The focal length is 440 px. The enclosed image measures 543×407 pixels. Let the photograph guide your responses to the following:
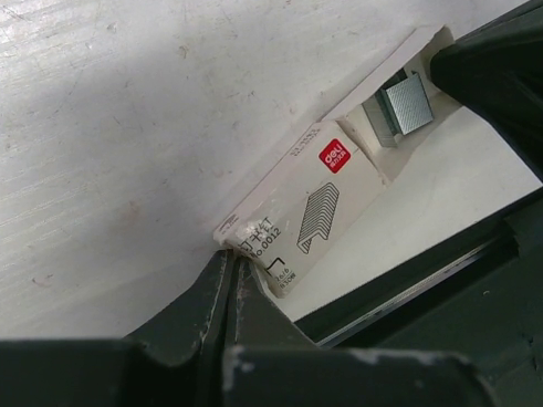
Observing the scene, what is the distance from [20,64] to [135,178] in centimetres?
4.3

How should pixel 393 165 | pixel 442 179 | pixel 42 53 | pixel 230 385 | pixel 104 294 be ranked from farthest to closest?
1. pixel 442 179
2. pixel 393 165
3. pixel 104 294
4. pixel 42 53
5. pixel 230 385

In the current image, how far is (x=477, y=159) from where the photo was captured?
0.617ft

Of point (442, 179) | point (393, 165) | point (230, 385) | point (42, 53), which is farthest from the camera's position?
point (442, 179)

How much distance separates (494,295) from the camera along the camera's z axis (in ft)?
0.714

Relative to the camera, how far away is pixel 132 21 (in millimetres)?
121

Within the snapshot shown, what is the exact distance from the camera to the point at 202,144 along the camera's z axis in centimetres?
13.8

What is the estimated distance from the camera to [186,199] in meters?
0.140

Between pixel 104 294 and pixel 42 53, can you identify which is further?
pixel 104 294

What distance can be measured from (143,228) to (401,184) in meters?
0.101

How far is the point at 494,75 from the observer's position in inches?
5.14

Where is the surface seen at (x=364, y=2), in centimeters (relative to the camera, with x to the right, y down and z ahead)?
(3.1, -6.7, 14.9)

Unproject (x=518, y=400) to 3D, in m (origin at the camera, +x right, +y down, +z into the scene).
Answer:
(0.137, 0.110, 0.244)

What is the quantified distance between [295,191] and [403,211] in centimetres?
6.1

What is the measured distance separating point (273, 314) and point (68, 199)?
0.073 metres

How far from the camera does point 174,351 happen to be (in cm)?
6.9

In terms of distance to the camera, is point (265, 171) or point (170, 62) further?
point (265, 171)

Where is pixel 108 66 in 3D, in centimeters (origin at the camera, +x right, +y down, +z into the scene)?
(-4.6, -3.9, 12.1)

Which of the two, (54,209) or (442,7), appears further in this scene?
(442,7)

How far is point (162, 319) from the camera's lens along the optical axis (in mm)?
88

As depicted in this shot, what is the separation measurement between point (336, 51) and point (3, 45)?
0.100m

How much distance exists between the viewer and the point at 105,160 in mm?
127

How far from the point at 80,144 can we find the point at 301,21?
0.079 meters
